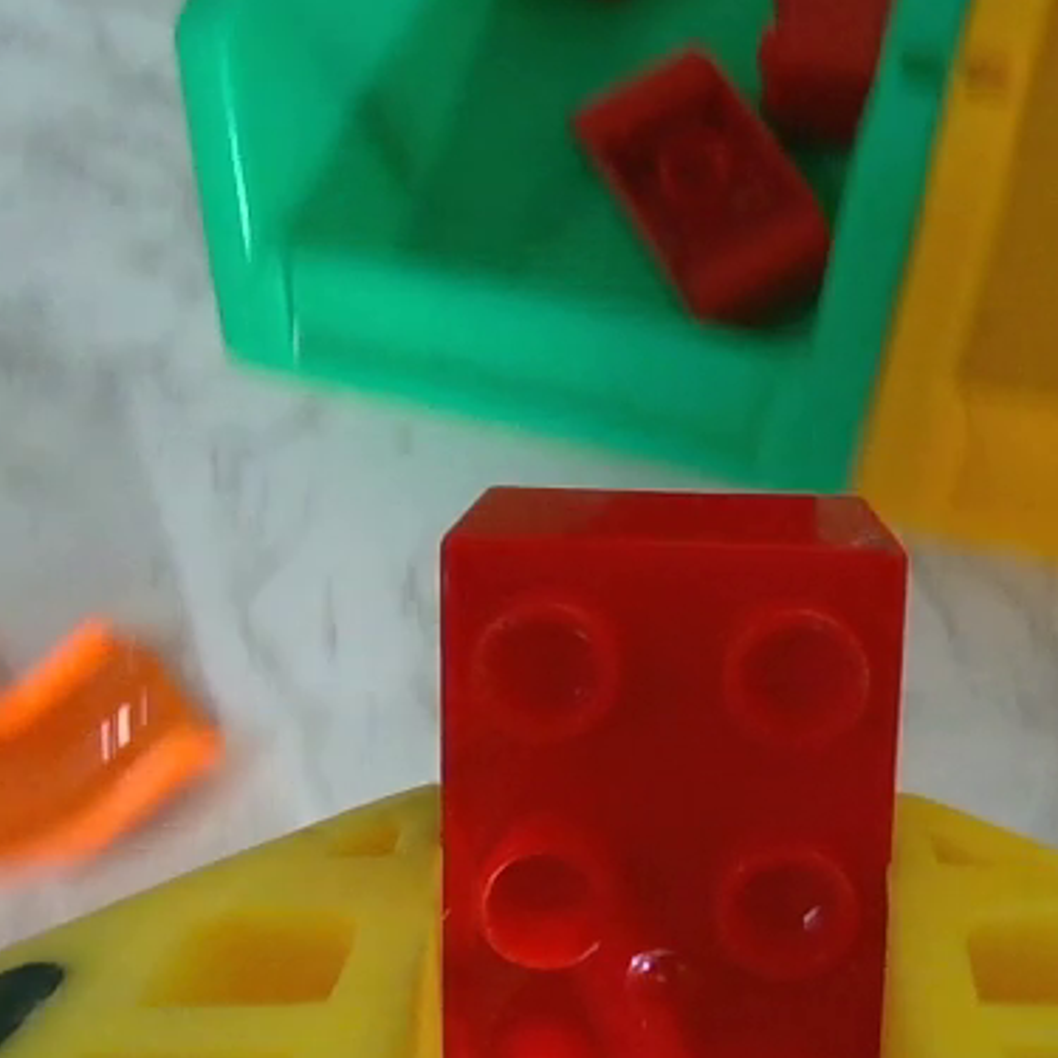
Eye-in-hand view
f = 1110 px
**Is a right pan the correct fix for the red studded plastic brick at (706, 181) being off-centre? Format: JSON**
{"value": "yes"}

**Calling sorted(objects, key=lambda o: o.y) on pixel coordinates with y pointing down, which is last, the red studded plastic brick at (706, 181) or the red lego brick at (670, 667)? Format: JSON**
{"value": "the red lego brick"}

**If a sensor reports each object's distance from the lens in meters, which reading would be higher, the red studded plastic brick at (706, 181) or the red lego brick at (670, 667)? Format: JSON**
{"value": "the red studded plastic brick"}

